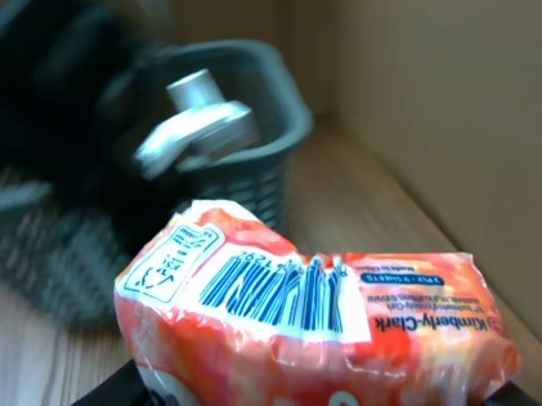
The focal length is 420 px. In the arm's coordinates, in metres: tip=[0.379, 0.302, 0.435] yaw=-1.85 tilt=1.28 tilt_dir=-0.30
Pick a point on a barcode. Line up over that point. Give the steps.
Barcode: at (282, 294)
Where the gripper would land: (310, 336)
Offset right in the picture ≈ -0.007 m
Offset up in the picture ≈ -0.009 m, ignoring height (the point only appears above the landing spot because of the viewpoint)
Picture right, in the arm's axes = (cos(yaw), sin(yaw)) = (cos(-1.85), sin(-1.85)) = (-0.276, -0.961)
Picture up, in the arm's axes = (-sin(yaw), cos(yaw)) = (0.961, -0.276)
Move = offset right × picture right + offset up × picture up = -0.007 × (-0.276, -0.961) + (-0.009) × (0.961, -0.276) = (-0.007, 0.009) m
Goal = tip + move = (0.379, 0.302) + (-0.007, 0.009) = (0.372, 0.311) m
Length of the move = √((-0.007)² + 0.009²) = 0.011 m
Lined up to begin with (within 0.02 m)? 0.011 < 0.02, so yes
